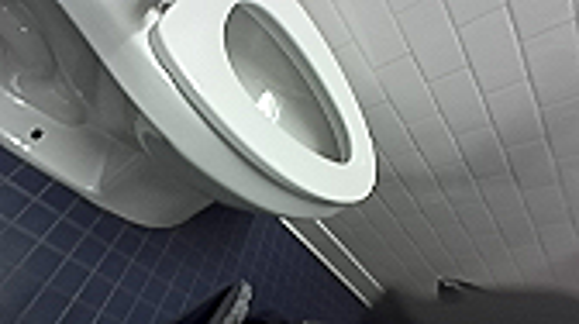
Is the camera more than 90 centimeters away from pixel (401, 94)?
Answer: no
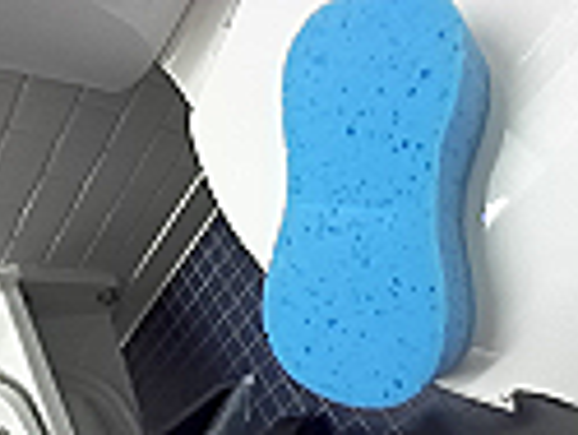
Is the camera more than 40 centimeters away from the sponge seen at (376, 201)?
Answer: no
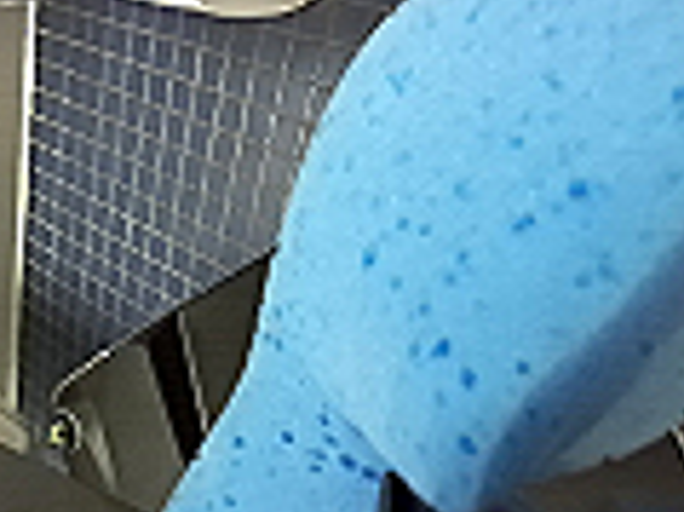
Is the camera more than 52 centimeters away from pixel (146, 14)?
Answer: yes
